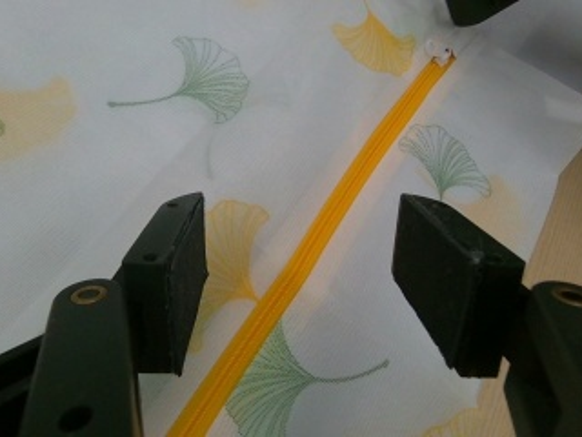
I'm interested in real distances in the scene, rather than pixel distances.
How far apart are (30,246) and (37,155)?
0.035 meters

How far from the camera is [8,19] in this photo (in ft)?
0.505

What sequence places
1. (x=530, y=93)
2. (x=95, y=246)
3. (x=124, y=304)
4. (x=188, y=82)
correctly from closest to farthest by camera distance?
(x=124, y=304) < (x=95, y=246) < (x=188, y=82) < (x=530, y=93)

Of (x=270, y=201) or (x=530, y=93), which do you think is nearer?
(x=270, y=201)

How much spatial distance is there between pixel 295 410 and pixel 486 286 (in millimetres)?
95

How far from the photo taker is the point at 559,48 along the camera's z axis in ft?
0.896

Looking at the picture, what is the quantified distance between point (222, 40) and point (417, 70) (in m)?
0.105

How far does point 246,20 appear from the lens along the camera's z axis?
19.2 centimetres

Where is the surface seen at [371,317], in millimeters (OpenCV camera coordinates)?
(33, 41, 164)

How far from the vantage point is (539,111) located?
0.236 metres

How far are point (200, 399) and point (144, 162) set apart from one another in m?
0.092

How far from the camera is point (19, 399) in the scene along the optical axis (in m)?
0.060

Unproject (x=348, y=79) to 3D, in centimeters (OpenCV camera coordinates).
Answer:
(2.8, -7.0, 20.0)

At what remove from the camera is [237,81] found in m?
0.180

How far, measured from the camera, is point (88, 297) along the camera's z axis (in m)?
0.068

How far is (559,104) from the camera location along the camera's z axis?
0.795ft

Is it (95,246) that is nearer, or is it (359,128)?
(95,246)
